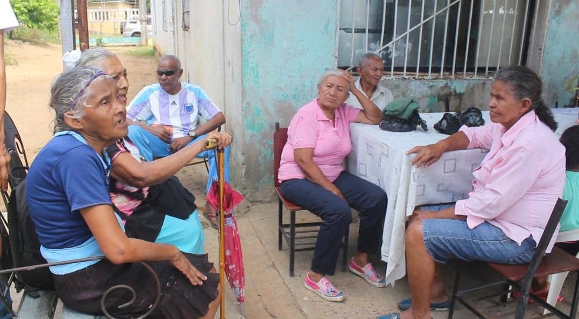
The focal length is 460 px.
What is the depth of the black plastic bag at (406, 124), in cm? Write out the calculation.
Edges: (379, 124), (426, 122)
Actual size ≈ 32.0 cm
Apparent size = √((426 − 379)² + (124 − 122)²) = 47 px
Distance = focal length × actual size ÷ apparent size = 460 × 32.0 ÷ 47 = 313.2 cm
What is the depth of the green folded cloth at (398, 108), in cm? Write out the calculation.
Edges: (387, 104), (417, 109)
Actual size ≈ 20.5 cm
Apparent size = √((417 − 387)² + (109 − 104)²) = 30 px
Distance = focal length × actual size ÷ apparent size = 460 × 20.5 ÷ 30 = 314.3 cm
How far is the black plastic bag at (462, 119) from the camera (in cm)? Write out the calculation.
Edges: (433, 128), (482, 113)
Actual size ≈ 34.7 cm
Apparent size = √((482 − 433)² + (128 − 113)²) = 51 px
Distance = focal length × actual size ÷ apparent size = 460 × 34.7 ÷ 51 = 313.0 cm
